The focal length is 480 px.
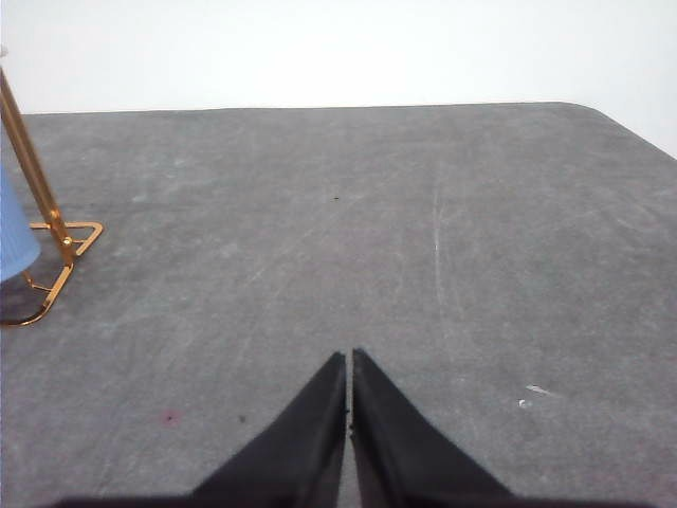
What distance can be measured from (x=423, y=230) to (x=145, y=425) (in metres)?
0.25

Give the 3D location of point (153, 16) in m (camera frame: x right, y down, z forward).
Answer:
(-0.246, -0.300, 0.610)

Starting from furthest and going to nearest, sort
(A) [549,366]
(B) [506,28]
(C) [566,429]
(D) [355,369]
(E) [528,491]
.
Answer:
(B) [506,28] → (A) [549,366] → (C) [566,429] → (E) [528,491] → (D) [355,369]

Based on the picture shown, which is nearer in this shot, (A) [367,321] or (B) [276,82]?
(A) [367,321]

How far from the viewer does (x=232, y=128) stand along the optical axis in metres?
0.61

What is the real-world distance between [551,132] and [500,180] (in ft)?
0.55

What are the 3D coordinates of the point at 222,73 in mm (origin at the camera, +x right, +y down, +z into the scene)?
(-170, -244, 653)

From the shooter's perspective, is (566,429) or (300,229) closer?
(566,429)

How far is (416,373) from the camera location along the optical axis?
0.27m

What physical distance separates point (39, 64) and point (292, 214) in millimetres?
471

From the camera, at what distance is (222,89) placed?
0.67 metres

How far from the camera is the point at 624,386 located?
0.26 m

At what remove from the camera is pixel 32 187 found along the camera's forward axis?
0.32 meters

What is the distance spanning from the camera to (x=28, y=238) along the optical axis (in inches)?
11.74

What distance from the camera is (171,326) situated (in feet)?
0.99

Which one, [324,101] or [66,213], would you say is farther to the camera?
[324,101]

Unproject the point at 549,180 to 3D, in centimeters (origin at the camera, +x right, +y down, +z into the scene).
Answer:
(20.1, -7.2, 47.9)

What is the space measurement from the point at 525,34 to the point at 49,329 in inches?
25.02

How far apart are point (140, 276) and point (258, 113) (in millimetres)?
381

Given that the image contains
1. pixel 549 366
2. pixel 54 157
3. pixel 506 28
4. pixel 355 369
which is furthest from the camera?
pixel 506 28

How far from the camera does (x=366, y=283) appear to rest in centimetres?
34.0

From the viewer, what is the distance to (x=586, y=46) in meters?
0.65

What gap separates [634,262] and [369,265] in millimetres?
197
